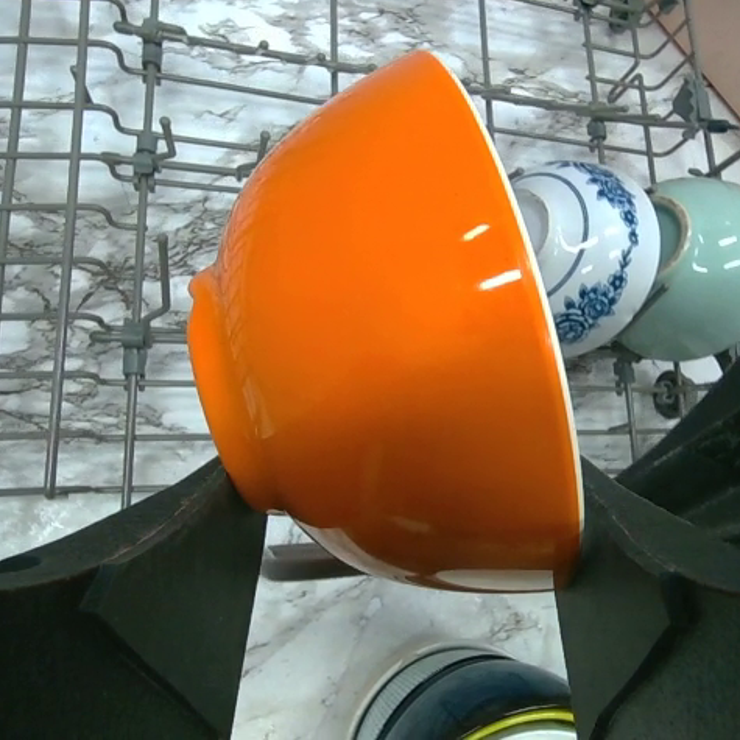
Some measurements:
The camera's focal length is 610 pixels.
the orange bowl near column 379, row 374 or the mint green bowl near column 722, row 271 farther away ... the mint green bowl
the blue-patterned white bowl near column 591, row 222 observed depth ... 311 mm
